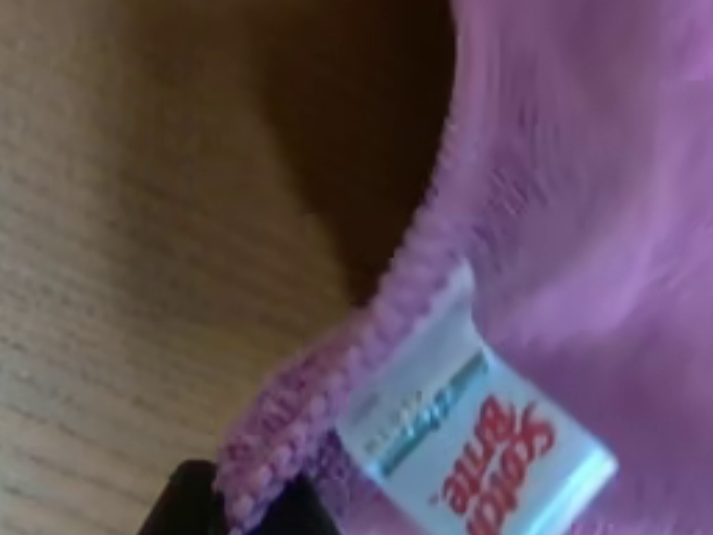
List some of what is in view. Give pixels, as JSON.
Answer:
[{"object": "white label", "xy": [473, 467]}]

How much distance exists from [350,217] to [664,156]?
0.062 metres

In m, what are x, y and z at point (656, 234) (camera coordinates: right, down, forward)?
(0.057, -0.007, 0.185)

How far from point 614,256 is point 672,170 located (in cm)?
2.1

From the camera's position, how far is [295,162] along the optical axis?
16.6 cm

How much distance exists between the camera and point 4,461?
162 mm

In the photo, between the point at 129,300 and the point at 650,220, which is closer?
the point at 129,300

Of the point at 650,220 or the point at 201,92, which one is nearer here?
the point at 201,92

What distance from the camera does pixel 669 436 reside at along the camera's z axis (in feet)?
0.641

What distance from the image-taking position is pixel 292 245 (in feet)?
0.559

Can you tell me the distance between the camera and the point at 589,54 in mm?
174

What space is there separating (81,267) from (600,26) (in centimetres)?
10.7

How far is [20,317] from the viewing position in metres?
0.156

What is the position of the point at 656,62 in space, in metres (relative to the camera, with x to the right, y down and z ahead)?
(0.057, -0.040, 0.179)

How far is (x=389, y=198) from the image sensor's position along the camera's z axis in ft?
0.573

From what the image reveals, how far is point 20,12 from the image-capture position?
14.2 cm

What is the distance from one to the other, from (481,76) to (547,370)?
5.7 centimetres
